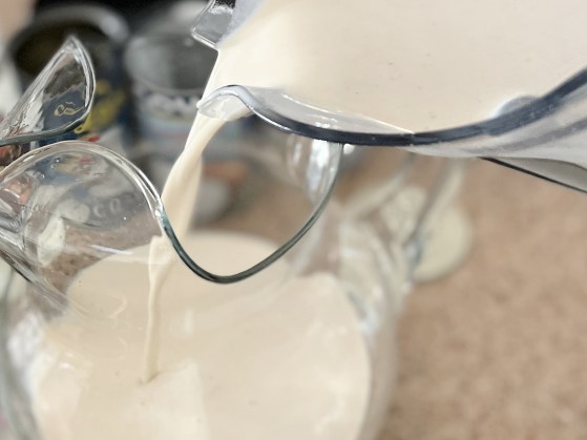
The range from the camera to the metal can seen at 102,55 is 65 cm.
A gripper closing on the metal can seen at 102,55 needs an opening of about 8 cm.
